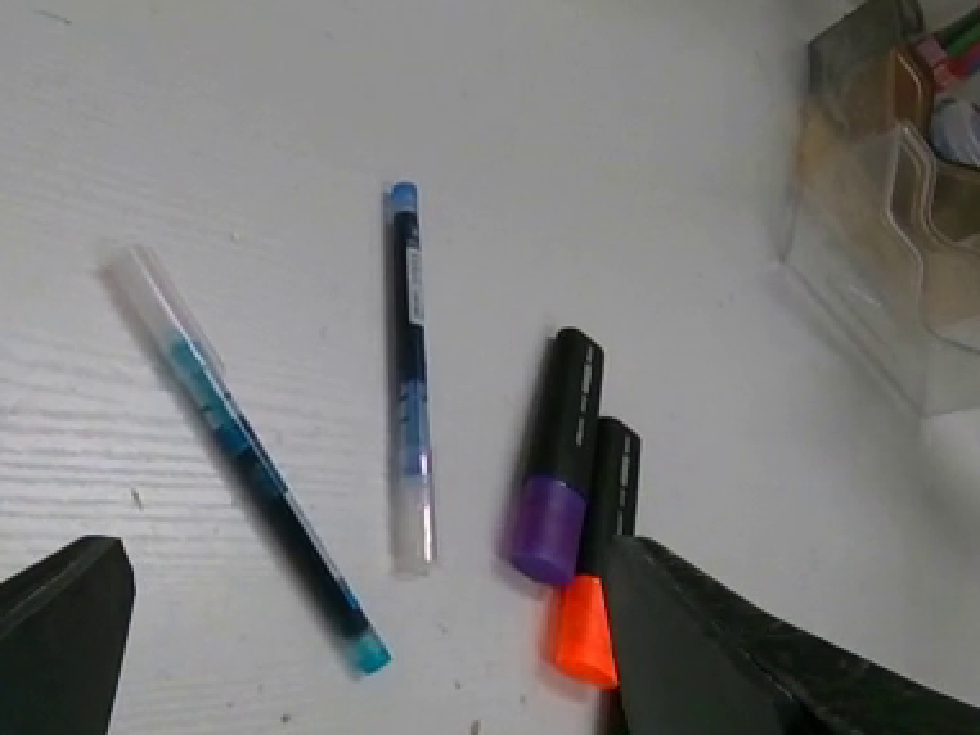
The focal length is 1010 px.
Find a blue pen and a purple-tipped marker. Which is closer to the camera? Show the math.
Blue pen: at (142, 278), depth: about 28.9 cm
Purple-tipped marker: at (546, 522), depth: about 34.6 cm
Compare the depths: 28.9 < 34.6
Closer to the camera: blue pen
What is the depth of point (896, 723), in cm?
7.6
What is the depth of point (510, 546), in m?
0.35
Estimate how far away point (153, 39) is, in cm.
31.8
